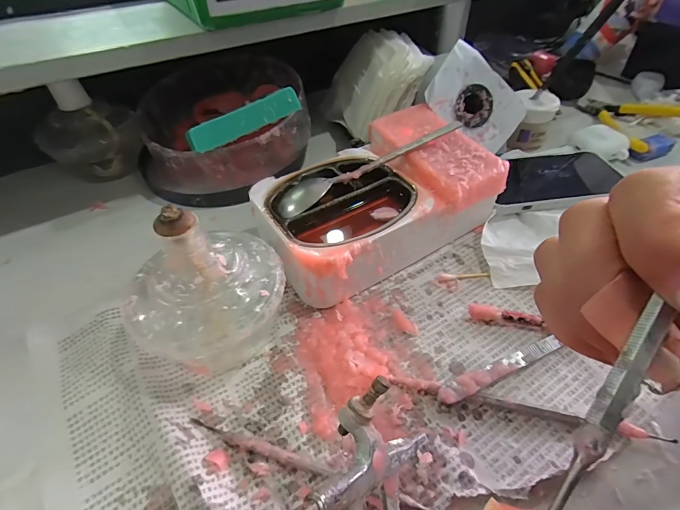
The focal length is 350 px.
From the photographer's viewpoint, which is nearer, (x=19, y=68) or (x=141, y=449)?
(x=141, y=449)

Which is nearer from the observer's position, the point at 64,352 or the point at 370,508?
the point at 370,508

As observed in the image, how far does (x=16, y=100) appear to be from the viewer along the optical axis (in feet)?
1.29

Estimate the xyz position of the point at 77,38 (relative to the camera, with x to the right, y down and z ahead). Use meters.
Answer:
(-0.218, -0.180, 0.292)

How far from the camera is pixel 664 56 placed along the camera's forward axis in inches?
20.84

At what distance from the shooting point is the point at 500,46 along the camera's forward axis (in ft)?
2.00

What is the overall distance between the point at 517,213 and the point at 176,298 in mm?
296

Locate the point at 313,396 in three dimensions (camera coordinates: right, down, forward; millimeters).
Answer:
(-17, 87, 217)

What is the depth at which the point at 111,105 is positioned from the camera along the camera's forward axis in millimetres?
376

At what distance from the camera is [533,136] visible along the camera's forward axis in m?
0.41

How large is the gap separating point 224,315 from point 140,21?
11.90 inches

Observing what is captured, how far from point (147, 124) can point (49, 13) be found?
0.411 feet

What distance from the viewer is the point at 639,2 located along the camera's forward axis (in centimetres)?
53.5

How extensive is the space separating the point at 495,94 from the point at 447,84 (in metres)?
0.06

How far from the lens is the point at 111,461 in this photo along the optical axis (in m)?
0.20

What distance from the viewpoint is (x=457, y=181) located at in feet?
0.88

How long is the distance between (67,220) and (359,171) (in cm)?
29.2

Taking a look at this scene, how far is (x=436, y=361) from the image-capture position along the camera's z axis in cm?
23.3

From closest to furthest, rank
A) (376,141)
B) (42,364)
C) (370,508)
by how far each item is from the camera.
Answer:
(370,508) < (42,364) < (376,141)

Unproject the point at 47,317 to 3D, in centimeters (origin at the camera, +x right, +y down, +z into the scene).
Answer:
(-22.0, 4.7, 26.5)

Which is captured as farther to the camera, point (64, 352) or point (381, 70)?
point (381, 70)

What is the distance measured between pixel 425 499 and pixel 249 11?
0.36 m

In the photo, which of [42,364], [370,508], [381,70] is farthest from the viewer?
[381,70]
